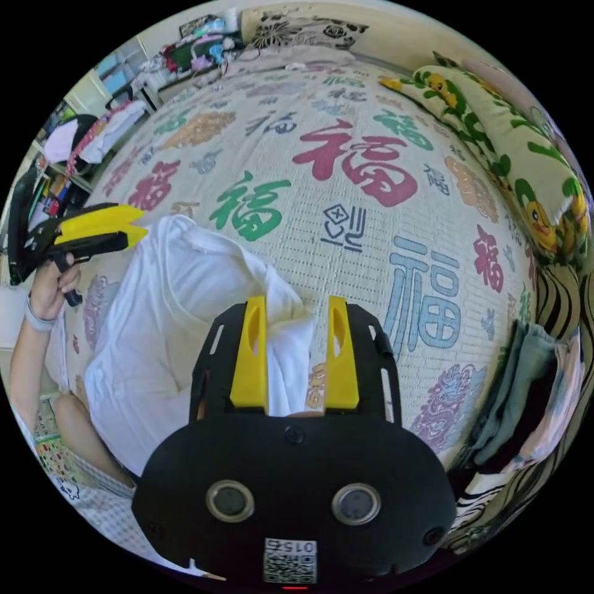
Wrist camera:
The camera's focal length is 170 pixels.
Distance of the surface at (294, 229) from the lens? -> 203 millimetres
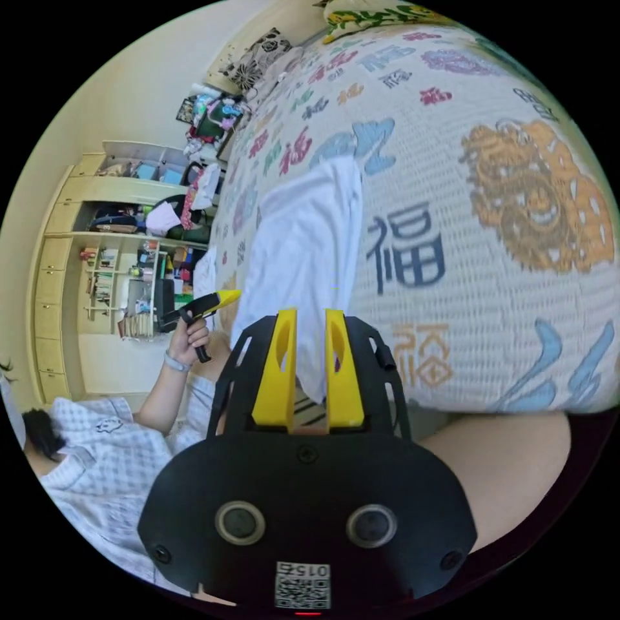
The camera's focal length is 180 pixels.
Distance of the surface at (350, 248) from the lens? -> 189 millimetres
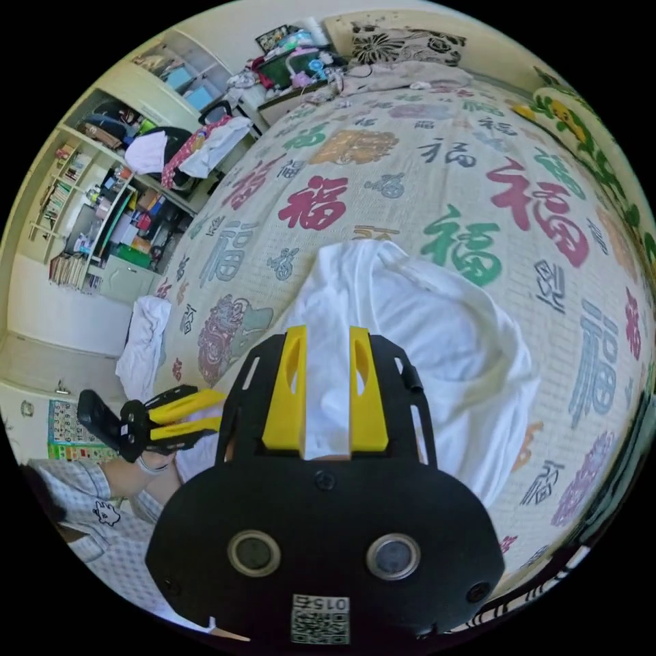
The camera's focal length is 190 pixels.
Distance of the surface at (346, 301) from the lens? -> 228 millimetres
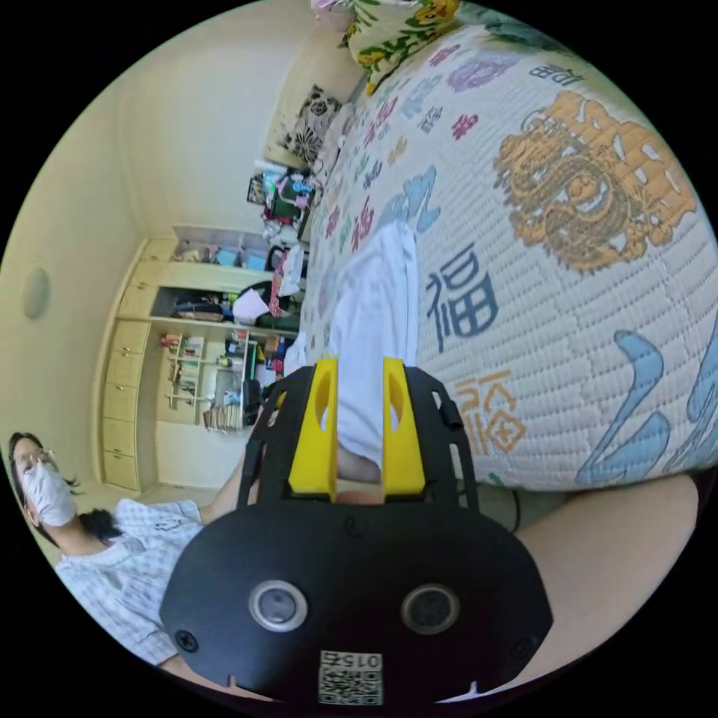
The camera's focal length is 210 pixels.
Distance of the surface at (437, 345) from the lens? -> 192 millimetres
